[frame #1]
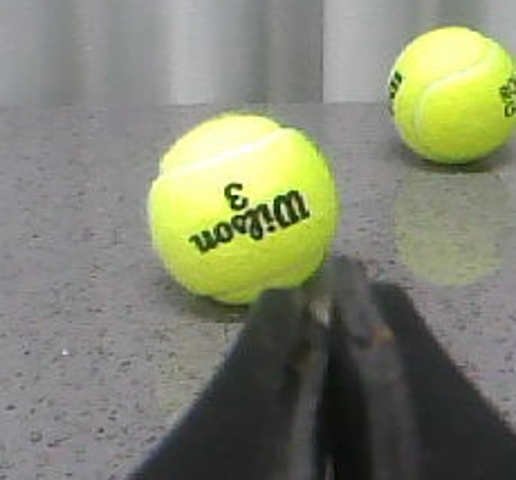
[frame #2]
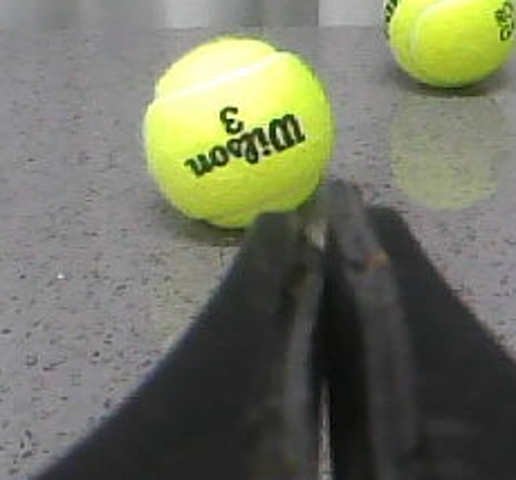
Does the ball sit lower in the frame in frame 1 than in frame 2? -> yes
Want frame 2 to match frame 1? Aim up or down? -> up
